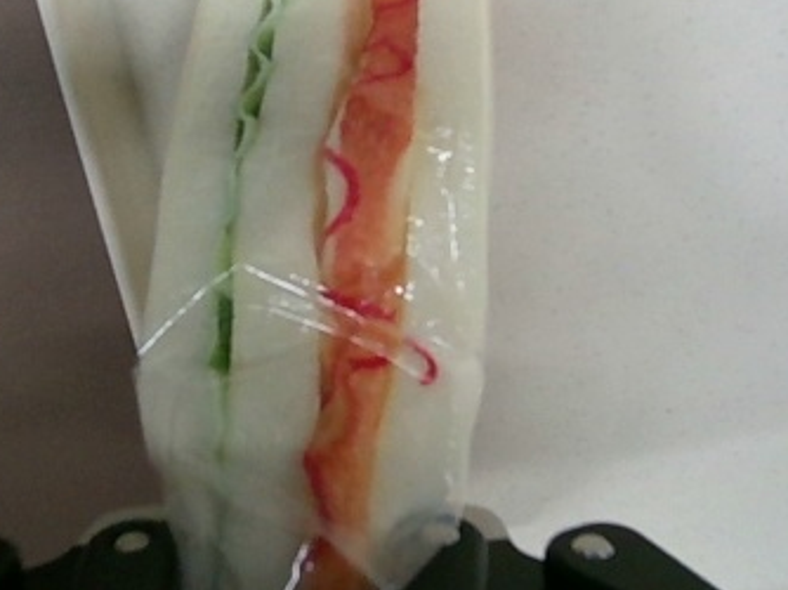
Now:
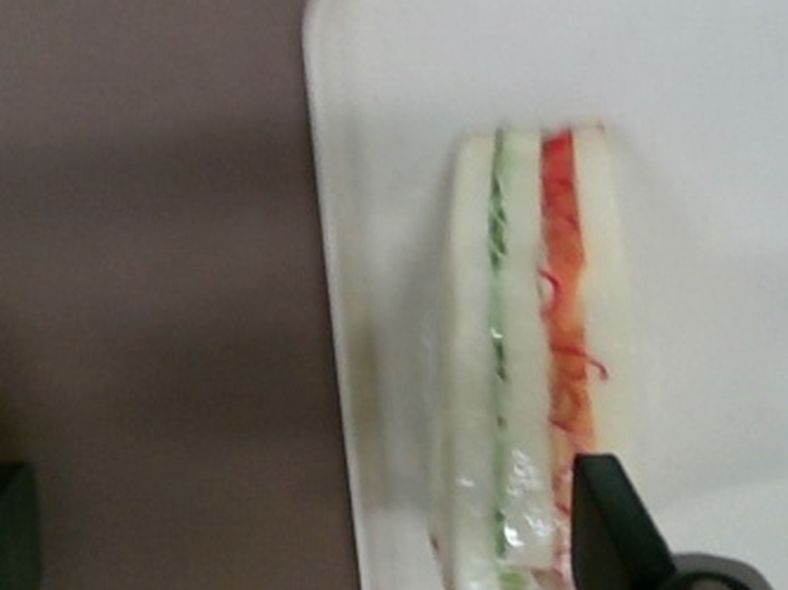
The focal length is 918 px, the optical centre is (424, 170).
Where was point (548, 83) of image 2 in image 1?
out of view
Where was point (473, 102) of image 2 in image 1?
out of view
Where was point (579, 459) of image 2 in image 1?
on the gripper
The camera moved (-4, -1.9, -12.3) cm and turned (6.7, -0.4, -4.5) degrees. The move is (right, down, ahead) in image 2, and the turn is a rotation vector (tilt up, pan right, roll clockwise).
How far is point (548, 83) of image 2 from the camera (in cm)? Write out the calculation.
Match in image 1: out of view, so can't triangulate
Depth by eye ≈ 30.8 cm
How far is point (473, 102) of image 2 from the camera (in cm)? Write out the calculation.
Match in image 1: out of view, so can't triangulate
Depth by eye ≈ 31.1 cm
